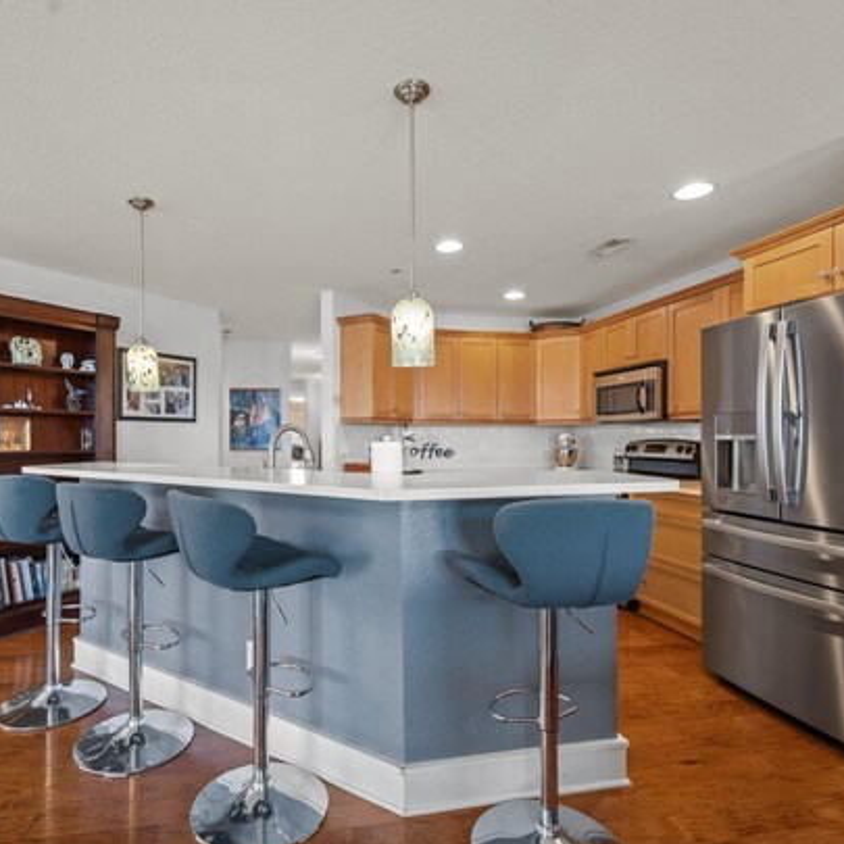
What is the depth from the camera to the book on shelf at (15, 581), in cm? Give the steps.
Opposite edges: (15, 557), (15, 604)
Real size parallel to the image plane ≈ 28.7 cm
Size in the image = 604 − 557 = 47 px
Focal length ≈ 580 px
Depth = focal length × real size / size in the image = 580 × 28.7 / 47 = 354.2 cm
